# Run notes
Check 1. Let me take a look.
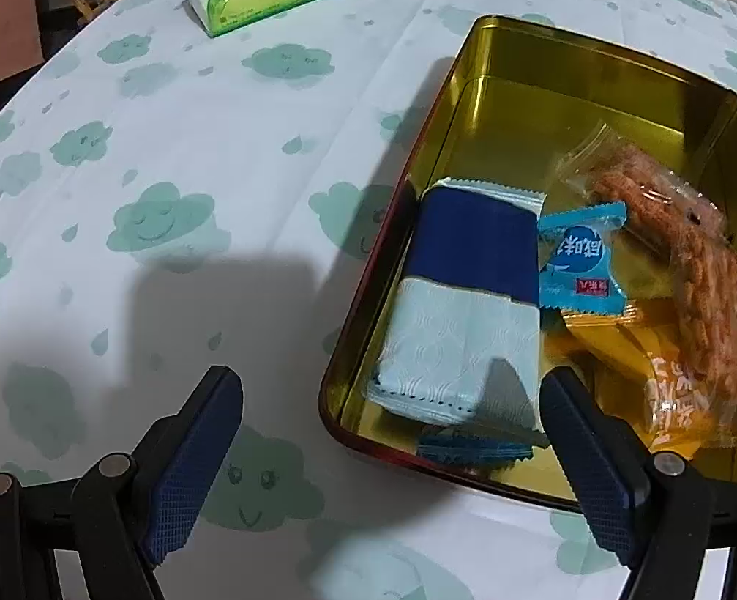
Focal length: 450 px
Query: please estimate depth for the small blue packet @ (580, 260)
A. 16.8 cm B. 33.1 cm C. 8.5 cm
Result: A
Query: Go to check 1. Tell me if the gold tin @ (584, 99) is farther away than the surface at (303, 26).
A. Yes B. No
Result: B
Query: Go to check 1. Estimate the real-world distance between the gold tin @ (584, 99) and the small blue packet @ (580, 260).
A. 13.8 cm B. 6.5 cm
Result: A
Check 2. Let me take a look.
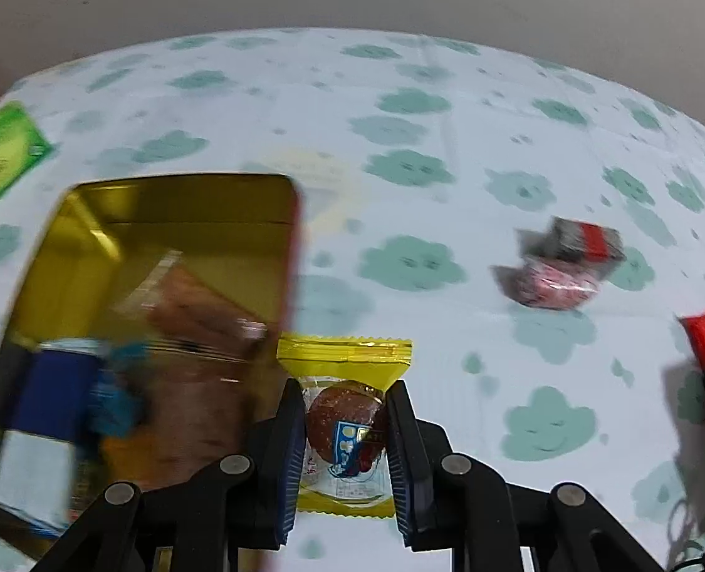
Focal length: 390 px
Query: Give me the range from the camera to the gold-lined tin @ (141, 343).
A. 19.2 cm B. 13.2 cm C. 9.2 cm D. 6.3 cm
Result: A
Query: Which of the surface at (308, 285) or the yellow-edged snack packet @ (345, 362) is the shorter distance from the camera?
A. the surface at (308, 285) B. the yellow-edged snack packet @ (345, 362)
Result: B
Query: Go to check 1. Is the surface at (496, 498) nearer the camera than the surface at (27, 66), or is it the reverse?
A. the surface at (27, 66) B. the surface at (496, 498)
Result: B
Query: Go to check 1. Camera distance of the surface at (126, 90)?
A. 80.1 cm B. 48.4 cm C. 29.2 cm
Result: C
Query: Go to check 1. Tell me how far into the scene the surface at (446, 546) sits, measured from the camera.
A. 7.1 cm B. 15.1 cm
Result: B
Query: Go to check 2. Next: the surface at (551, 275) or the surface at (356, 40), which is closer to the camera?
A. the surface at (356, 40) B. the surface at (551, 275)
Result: B
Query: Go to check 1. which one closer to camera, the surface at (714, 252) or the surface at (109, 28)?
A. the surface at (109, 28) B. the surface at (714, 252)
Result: B
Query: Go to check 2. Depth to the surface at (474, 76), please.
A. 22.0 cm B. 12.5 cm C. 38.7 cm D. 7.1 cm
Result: C
